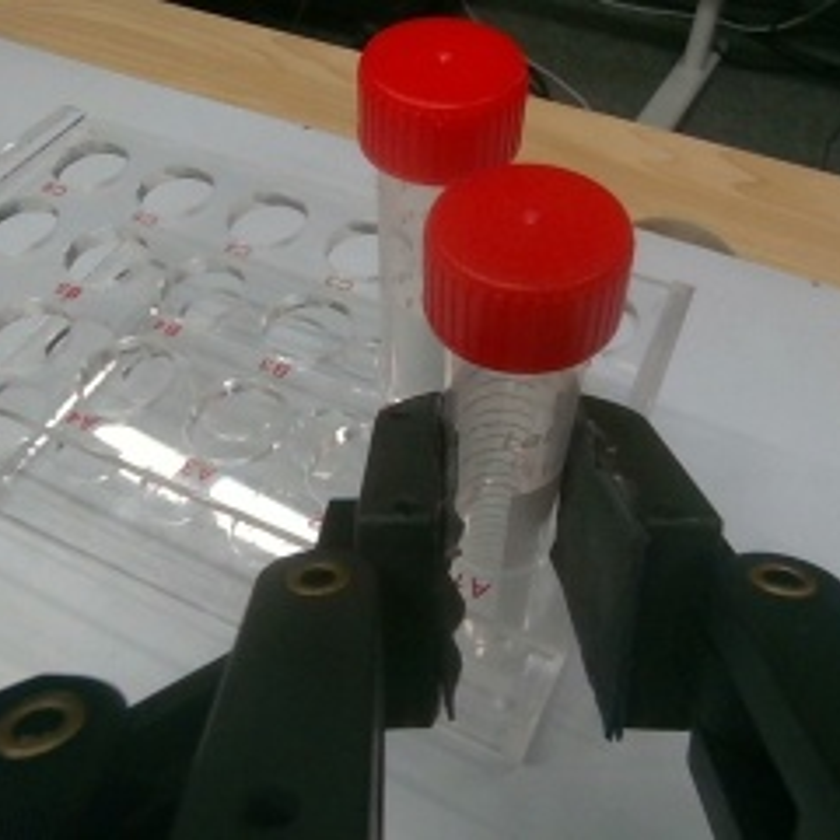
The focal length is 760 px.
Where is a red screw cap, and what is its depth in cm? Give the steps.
Pixel: (530, 239)
Endpoints: (528, 166), (528, 372)
Size in the image = 372 - 166 = 206 px
Actual size: about 1.8 cm
Depth = focal length * actual size / size in the image = 760 * 1.8 / 206 = 6.6 cm
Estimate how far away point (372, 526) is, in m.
0.07
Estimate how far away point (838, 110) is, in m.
1.46
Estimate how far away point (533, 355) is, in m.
0.07
